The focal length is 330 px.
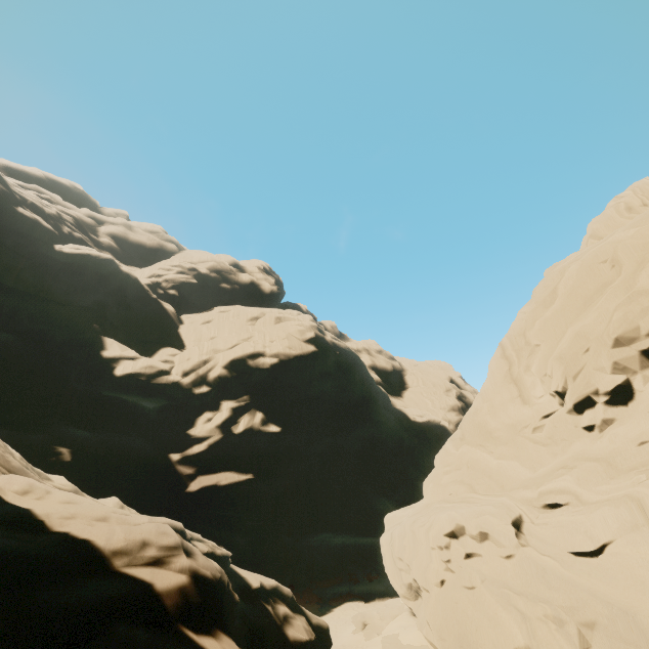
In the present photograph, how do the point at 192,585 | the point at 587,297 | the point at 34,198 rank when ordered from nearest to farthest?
the point at 192,585, the point at 587,297, the point at 34,198

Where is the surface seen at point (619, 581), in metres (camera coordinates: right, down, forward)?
(10.86, 9.48, 12.03)

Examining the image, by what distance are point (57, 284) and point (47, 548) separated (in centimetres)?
5359

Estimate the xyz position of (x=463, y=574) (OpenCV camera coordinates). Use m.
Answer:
(6.29, 11.36, 14.85)

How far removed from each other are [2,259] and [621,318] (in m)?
64.1

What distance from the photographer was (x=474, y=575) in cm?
1455

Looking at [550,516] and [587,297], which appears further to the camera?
[587,297]

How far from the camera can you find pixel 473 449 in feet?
69.5

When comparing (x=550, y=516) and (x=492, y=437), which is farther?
(x=492, y=437)

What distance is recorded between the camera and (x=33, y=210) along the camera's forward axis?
5552 centimetres

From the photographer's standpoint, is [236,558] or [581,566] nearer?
[581,566]

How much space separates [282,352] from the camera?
153ft

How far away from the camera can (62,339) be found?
40.7 m

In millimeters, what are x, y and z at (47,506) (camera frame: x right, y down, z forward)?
(-6013, 3954, 7140)

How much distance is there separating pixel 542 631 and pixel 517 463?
26.1 feet

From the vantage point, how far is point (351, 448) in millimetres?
52277

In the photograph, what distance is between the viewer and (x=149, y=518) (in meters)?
7.98

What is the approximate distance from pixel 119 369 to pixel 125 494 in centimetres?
1519

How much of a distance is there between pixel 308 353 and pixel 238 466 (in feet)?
58.5

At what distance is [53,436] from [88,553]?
100 ft

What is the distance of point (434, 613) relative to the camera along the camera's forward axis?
50.5ft

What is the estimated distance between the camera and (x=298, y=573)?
3829cm

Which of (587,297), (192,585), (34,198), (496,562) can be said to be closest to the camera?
(192,585)
